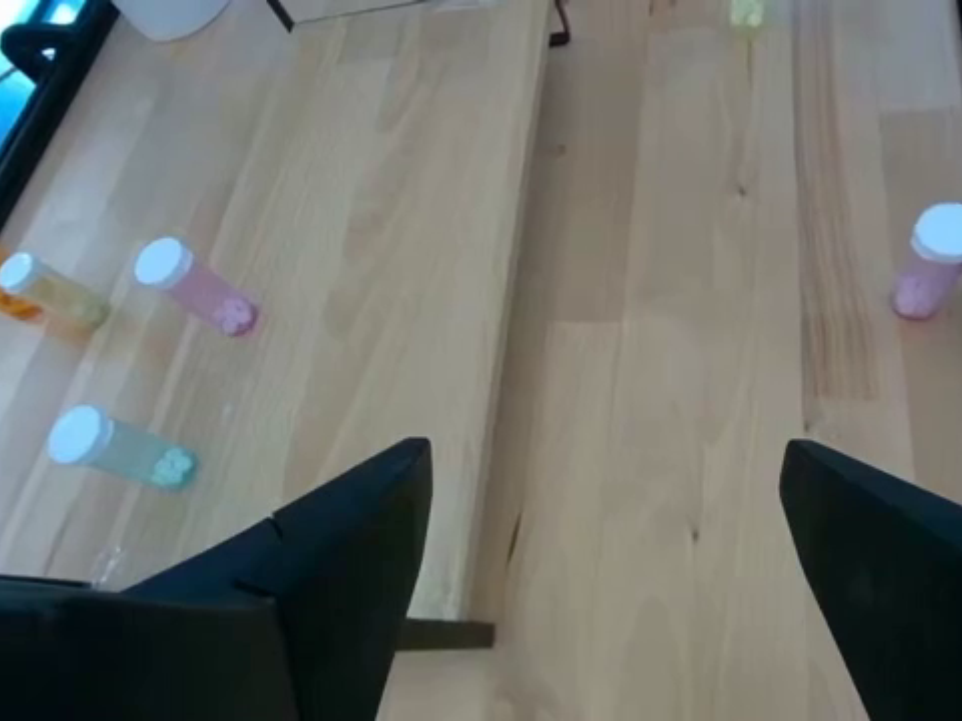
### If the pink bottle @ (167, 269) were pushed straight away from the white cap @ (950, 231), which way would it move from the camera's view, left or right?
Left

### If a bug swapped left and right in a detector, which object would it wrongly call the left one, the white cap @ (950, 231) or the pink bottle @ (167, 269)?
The white cap

